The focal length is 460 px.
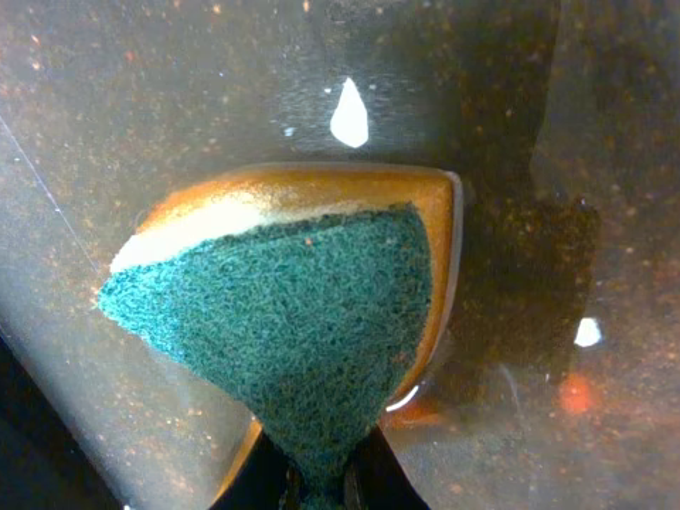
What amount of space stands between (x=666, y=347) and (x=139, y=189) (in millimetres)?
98

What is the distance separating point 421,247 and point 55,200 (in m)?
0.073

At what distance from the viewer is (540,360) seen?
0.085 metres

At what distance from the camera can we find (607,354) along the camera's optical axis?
8.3cm

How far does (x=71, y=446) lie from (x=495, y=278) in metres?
0.108

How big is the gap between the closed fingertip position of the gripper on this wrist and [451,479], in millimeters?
32

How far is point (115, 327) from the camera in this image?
99mm

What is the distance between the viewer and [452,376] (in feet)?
0.296

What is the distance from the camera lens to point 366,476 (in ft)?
0.205

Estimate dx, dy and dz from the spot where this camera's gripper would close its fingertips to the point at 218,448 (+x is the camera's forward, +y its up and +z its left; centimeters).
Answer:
(1.4, -1.2, 2.5)

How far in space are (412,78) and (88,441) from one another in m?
0.116

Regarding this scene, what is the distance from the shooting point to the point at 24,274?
0.319 feet

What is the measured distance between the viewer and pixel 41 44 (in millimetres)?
77

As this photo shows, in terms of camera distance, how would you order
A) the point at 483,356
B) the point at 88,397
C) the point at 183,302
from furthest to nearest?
1. the point at 88,397
2. the point at 483,356
3. the point at 183,302

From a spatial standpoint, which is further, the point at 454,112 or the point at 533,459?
the point at 533,459

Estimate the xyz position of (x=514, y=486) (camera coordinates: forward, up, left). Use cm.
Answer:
(9.8, -4.9, -3.7)

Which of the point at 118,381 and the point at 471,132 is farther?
the point at 118,381

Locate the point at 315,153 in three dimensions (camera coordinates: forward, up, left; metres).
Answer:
(0.076, 0.017, 0.004)

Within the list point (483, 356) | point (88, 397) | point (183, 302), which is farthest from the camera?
point (88, 397)

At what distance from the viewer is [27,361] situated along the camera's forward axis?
0.352 feet

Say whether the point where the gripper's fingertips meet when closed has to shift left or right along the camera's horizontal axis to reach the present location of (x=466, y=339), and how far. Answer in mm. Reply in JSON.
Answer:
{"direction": "right", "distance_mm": 28}

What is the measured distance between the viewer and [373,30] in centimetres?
6.9

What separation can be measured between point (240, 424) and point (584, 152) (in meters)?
0.088

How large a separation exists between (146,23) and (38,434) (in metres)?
0.096

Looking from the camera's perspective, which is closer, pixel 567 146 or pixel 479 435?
pixel 567 146

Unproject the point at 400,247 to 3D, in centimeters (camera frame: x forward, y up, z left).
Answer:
(6.1, 0.1, -0.8)
